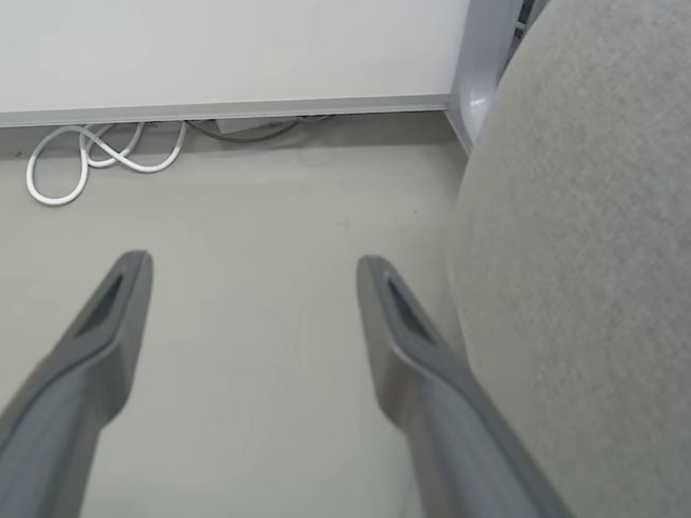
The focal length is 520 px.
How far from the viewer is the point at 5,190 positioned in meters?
0.57

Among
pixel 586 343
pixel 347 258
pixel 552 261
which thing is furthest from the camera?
pixel 347 258

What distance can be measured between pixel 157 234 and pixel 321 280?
7.38 inches

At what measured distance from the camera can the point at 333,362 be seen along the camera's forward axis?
0.45 m

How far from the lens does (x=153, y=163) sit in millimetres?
616

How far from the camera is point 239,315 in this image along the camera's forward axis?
471 mm

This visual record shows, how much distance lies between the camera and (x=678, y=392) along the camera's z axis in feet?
0.50

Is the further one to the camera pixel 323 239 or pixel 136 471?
pixel 323 239

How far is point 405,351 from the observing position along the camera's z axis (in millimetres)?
83

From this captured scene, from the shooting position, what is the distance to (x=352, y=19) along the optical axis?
0.53m

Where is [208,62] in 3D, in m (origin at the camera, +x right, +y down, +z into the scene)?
(-0.149, -0.214, 0.537)

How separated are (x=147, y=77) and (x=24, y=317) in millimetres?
287

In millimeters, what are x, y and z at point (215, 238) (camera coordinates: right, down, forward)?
(-139, -22, 537)

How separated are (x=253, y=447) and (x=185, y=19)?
416 mm

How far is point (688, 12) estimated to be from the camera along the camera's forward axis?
0.588ft

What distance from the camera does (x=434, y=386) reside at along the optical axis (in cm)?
7.8

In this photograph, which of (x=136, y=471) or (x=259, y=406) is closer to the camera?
(x=136, y=471)

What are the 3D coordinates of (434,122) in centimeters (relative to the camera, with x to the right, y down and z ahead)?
(11.6, -18.3, 71.3)

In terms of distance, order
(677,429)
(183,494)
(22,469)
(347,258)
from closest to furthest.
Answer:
(22,469) < (677,429) < (183,494) < (347,258)

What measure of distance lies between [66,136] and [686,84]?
68.9cm

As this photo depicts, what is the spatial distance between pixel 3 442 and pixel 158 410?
0.37m

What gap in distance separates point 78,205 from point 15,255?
9.3cm

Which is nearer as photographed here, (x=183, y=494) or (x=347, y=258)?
(x=183, y=494)
